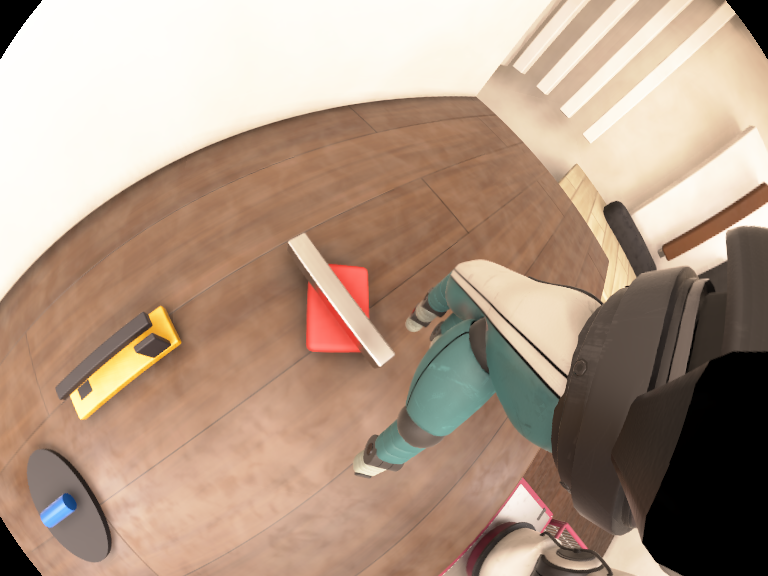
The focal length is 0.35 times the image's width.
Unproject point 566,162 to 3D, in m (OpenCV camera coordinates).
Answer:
(1.332, -0.916, 1.501)

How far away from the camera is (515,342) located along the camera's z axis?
6.4cm

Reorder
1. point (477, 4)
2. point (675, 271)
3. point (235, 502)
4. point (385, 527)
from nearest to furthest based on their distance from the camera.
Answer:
1. point (675, 271)
2. point (235, 502)
3. point (385, 527)
4. point (477, 4)

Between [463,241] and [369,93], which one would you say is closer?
[463,241]

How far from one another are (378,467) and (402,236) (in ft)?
1.15

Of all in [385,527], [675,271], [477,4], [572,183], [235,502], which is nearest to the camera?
[675,271]

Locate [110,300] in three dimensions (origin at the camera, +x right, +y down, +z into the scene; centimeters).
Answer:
(-36.3, 1.7, 22.5)

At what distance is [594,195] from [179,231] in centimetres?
188.2

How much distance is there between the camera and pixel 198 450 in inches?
8.59

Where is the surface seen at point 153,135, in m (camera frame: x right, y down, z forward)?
(-0.337, -0.223, 0.245)

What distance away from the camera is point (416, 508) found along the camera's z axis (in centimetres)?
27.7

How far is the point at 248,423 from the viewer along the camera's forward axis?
25.4 centimetres

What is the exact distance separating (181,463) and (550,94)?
7.725 feet

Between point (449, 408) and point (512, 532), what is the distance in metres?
0.52

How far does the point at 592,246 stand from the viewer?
71.0cm

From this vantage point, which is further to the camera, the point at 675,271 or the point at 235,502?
the point at 235,502

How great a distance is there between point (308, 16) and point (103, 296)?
1.609 ft

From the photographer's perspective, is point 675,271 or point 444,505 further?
point 444,505

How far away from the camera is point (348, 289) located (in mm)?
328

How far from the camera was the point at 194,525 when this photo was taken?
0.570 ft

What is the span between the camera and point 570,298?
6.1 centimetres

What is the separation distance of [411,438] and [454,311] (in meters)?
0.06

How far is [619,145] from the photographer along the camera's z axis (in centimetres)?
112.0
